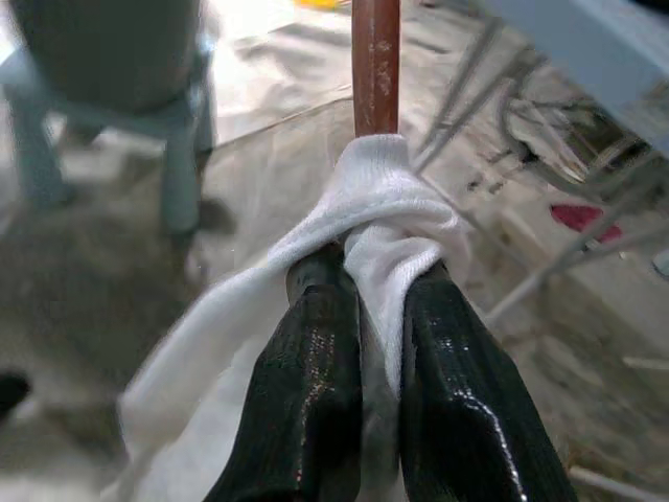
Operator: Now determine: the surface at (203, 182) or the surface at (392, 223), which is farther from the camera?
Robot: The surface at (203, 182)
Operator: From the camera, how far is the surface at (100, 277)?
Robot: 83.1 centimetres
Operator: Which one is less deep in the scene, the surface at (420, 333) or the surface at (401, 141)?
Robot: The surface at (420, 333)
Operator: Is the surface at (364, 300) less than 10 centimetres away from where the picture was taken? (yes/no)
Robot: Yes
